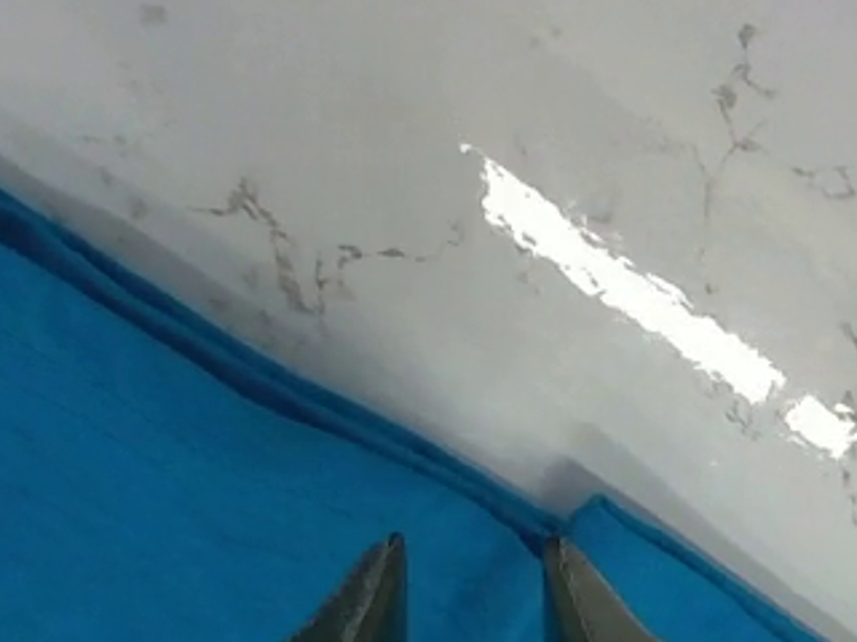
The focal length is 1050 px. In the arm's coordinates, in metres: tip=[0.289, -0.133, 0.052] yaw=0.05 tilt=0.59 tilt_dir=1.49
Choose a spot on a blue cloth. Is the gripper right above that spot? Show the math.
Blue cloth: at (36, 504)
Spot straight below the gripper: (454, 487)
Offset right in the picture: about -0.071 m
Offset up in the picture: about 0.000 m
Picture right, in the arm's axes = (cos(yaw), sin(yaw)) = (cos(0.05), sin(0.05)) = (0.999, 0.050)
Picture up, in the arm's axes = (-sin(yaw), cos(yaw)) = (-0.050, 0.999)
Move = offset right * picture right + offset up * picture up = -0.071 * (0.999, 0.050) + 0.000 * (-0.050, 0.999) = (-0.071, -0.004) m
Goal = tip + move = (0.289, -0.133) + (-0.071, -0.004) = (0.218, -0.137) m
Distance to move = sqrt((-0.071)^2 + (-0.004)^2) = 0.071 m
Lined up (within 0.02 m)? 0.071 >= 0.02, so no
